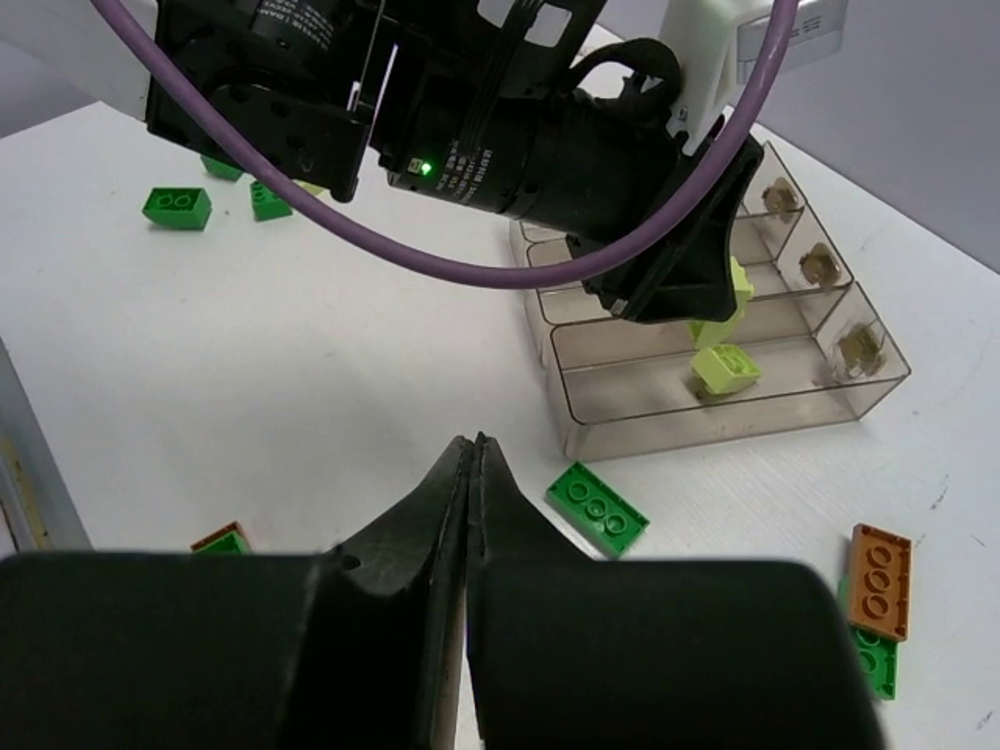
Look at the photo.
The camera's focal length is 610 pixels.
If the gripper's shell got scuffed by the bright green lego at (588, 503), which side, right or left in the camera's view, would the scuff least likely be on?
Answer: Left.
If someone wants to set a spoon beside the pale yellow-green lego at (727, 371) on the same side as the gripper, which side, left or right, in the camera's view should they use?
Answer: Left.
If rows were numbered upward starting from the bottom edge, which of the bright green lego at (588, 503) or the pale yellow-green lego at (727, 371) would be in a lower-numbered row?
Answer: The bright green lego.
